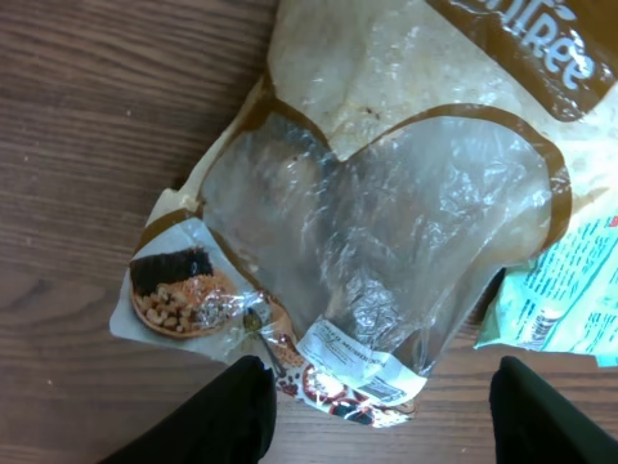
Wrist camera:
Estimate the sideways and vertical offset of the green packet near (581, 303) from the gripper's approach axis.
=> 0.090 metres to the right / 0.032 metres down
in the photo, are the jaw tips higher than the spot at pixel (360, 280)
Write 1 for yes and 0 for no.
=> 0
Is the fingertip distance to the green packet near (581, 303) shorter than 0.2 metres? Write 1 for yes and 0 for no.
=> 1
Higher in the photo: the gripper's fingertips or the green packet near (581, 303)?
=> the green packet near (581, 303)
